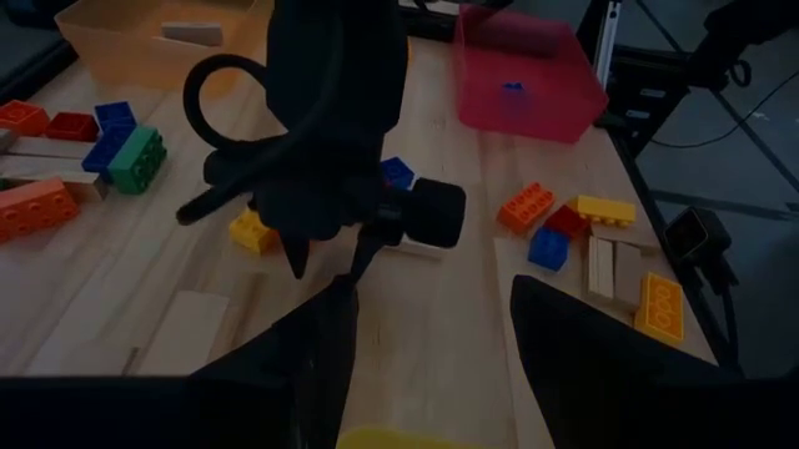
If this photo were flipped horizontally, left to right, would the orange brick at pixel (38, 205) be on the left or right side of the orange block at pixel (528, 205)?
right

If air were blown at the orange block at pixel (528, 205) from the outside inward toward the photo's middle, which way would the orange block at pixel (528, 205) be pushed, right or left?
left

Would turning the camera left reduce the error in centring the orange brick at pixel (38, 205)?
yes

